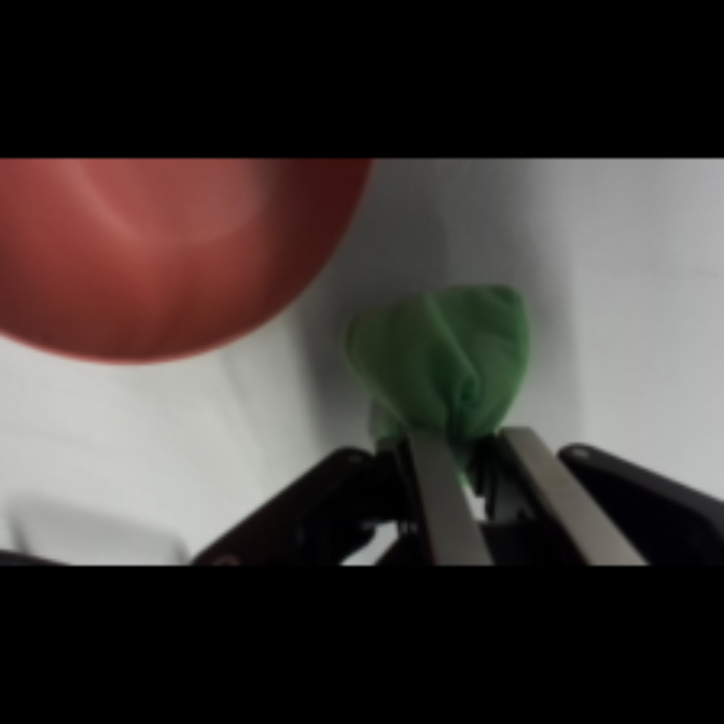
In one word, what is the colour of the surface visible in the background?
White

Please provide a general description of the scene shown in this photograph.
A robotic gripper with two metallic jaws is holding a piece of green fabric above a white surface. A smooth, rounded red object resembling a bowl is partly visible in the upper left. Black bars fill the top and bottom of the image.

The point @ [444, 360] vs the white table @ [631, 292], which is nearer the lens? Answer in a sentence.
Between the white table @ [631, 292] and the point @ [444, 360], the nearer to the camera turns out to be the point @ [444, 360].

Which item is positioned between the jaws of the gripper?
The green cloth

